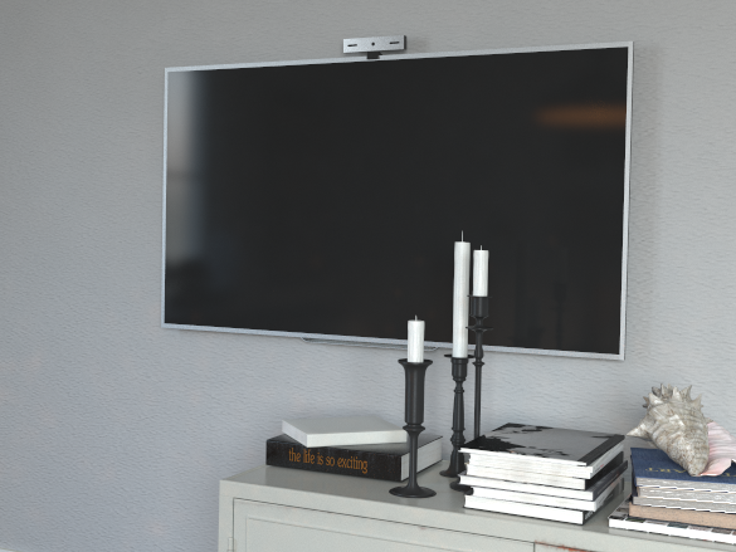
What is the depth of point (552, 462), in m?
1.883
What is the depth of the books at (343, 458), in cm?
215.0
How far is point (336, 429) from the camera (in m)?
2.144
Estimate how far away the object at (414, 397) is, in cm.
192.7
